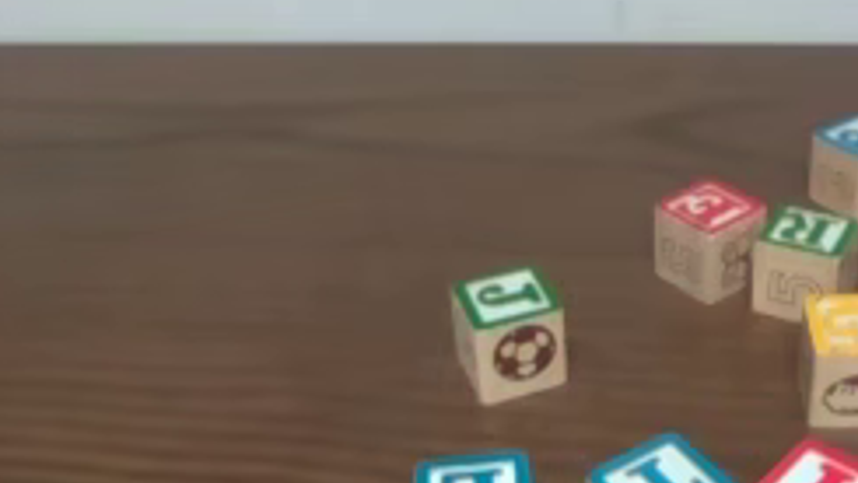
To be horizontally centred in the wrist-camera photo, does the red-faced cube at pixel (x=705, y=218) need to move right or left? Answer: Left
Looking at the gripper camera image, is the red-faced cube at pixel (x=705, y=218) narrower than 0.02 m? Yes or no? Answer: No
